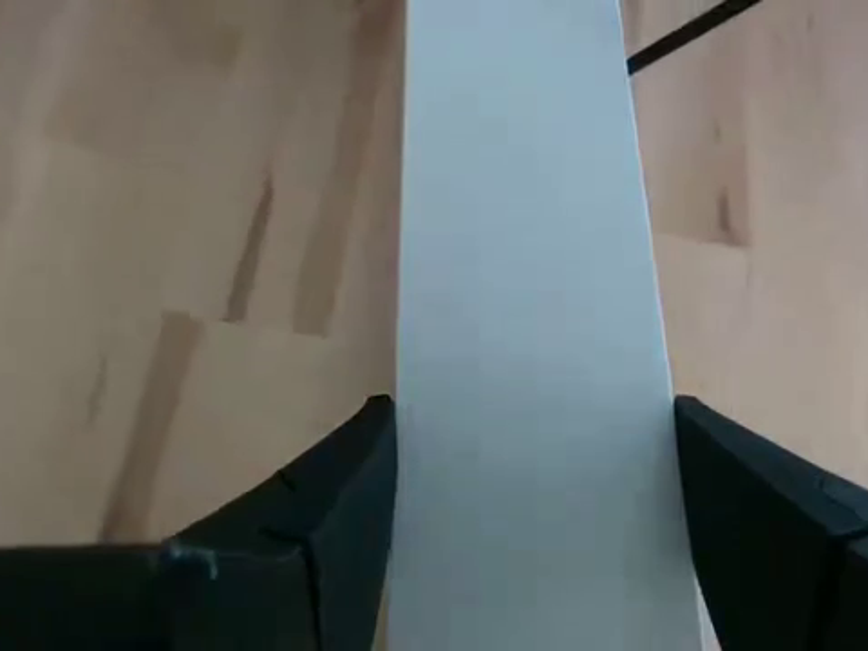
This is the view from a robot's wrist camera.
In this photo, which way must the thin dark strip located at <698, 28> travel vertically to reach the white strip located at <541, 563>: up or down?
Down
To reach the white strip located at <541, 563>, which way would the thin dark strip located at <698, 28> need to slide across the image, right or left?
Left
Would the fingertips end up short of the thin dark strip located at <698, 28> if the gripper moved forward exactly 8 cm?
Yes
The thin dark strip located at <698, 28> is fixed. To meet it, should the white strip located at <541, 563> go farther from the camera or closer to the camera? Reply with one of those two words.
Farther
